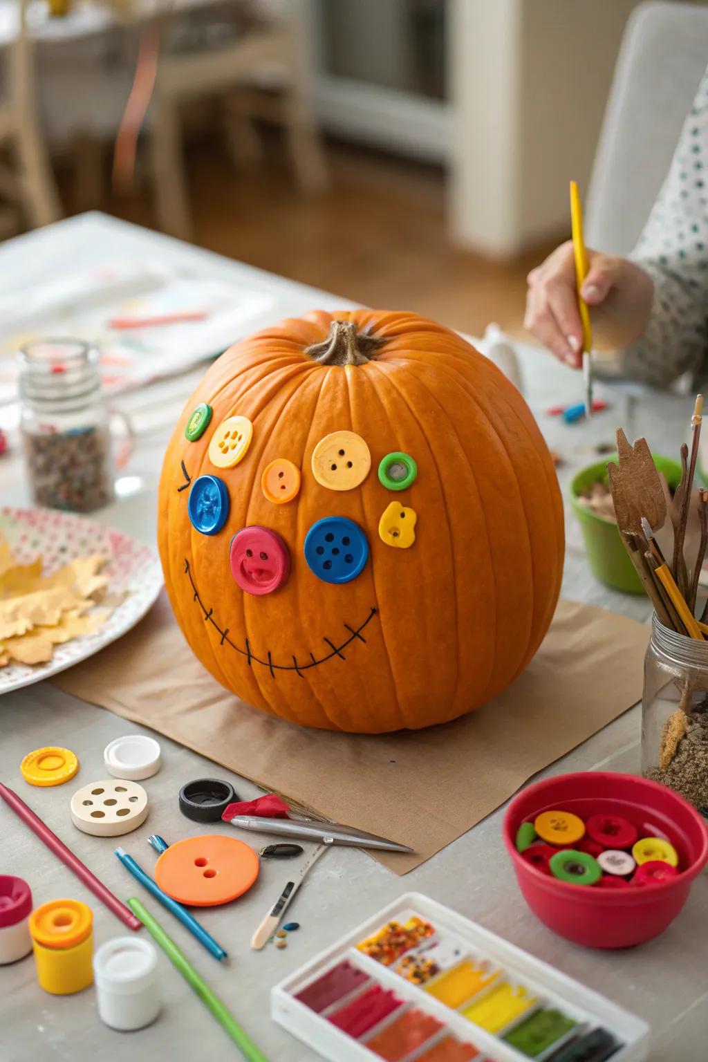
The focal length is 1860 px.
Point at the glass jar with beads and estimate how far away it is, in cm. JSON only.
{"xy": [63, 426], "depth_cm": 141.1}
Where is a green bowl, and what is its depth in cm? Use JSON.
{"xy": [607, 531], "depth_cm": 128.2}
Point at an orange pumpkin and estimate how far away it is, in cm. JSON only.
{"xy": [395, 597], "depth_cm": 110.1}
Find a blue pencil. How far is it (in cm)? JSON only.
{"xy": [171, 905], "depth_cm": 103.8}
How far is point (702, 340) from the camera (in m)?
1.57
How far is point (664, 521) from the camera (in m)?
1.08
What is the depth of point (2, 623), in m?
1.25
